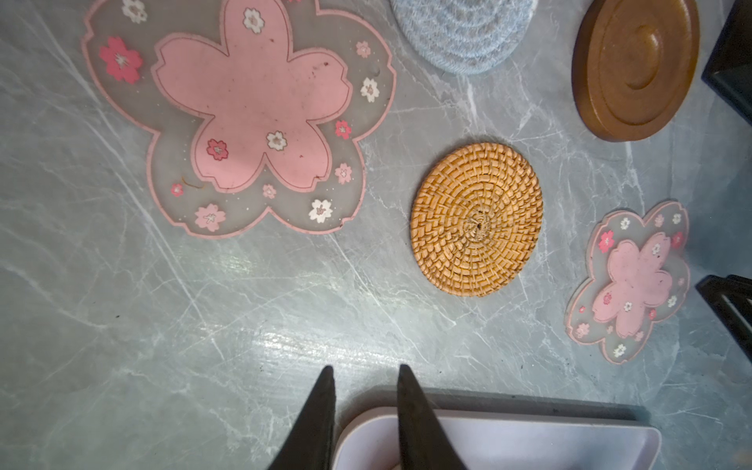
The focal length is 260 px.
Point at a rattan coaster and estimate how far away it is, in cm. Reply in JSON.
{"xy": [479, 201], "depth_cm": 18.8}
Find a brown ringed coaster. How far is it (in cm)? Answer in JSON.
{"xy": [638, 38], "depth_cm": 19.2}
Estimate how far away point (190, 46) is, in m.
0.13
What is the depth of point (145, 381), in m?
0.16
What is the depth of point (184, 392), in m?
0.17
